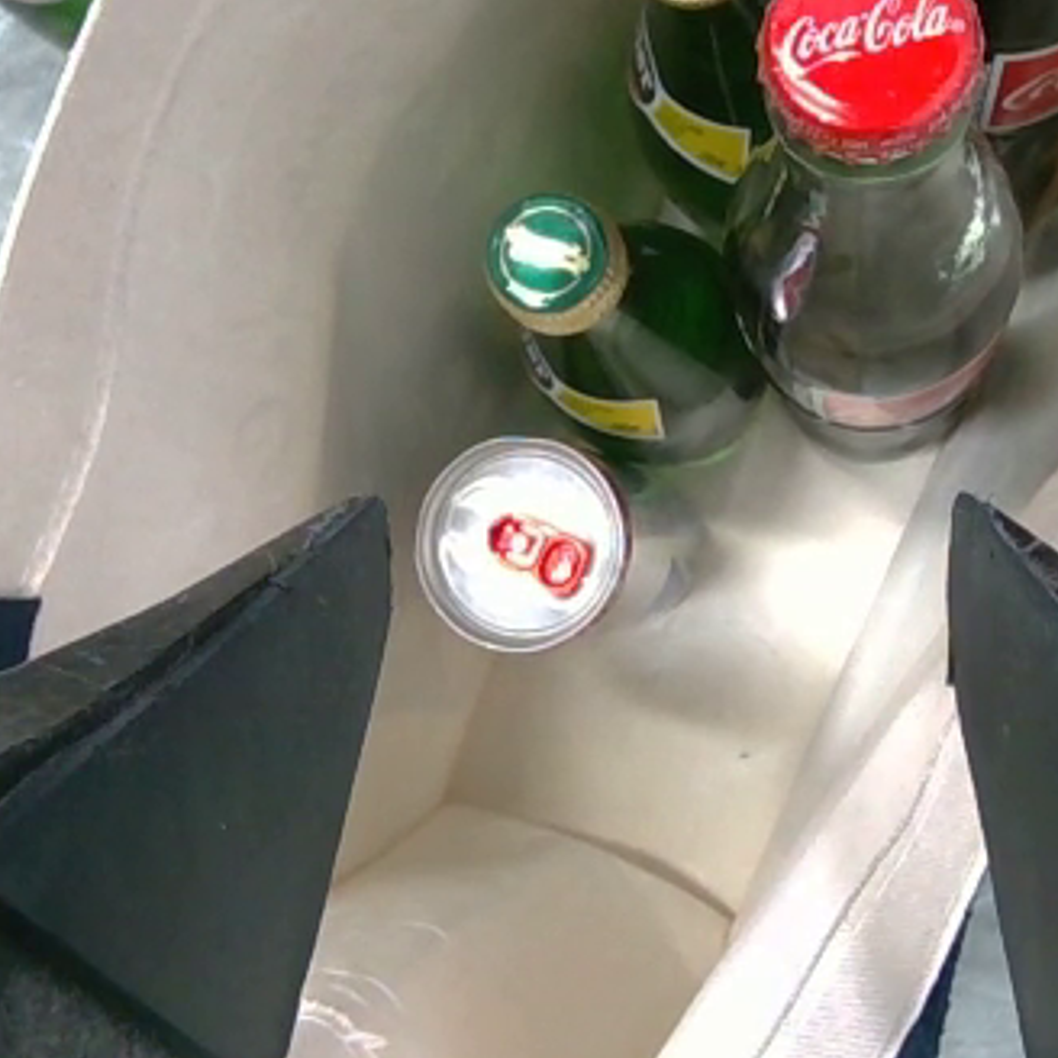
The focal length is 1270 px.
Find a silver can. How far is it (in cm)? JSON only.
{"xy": [546, 546], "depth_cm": 30.3}
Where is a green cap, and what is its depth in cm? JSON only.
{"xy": [556, 253], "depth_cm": 25.6}
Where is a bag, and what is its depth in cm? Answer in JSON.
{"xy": [662, 866], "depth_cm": 41.2}
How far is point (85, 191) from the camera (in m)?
0.218
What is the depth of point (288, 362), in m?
0.280
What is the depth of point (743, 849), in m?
0.411
